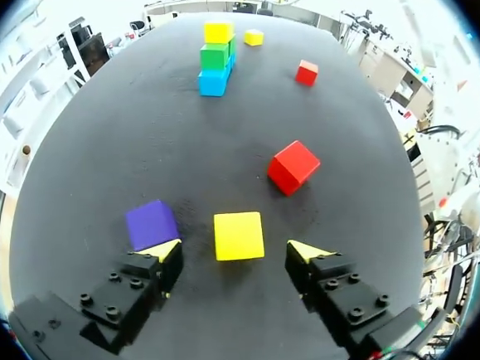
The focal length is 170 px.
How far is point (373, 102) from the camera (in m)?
0.24
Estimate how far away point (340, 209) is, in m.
0.15
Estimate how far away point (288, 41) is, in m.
0.34
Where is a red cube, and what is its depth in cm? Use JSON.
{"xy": [294, 163], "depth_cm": 13.5}
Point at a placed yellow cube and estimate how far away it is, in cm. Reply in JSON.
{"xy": [254, 37], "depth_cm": 28.1}
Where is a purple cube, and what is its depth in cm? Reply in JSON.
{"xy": [151, 221], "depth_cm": 11.0}
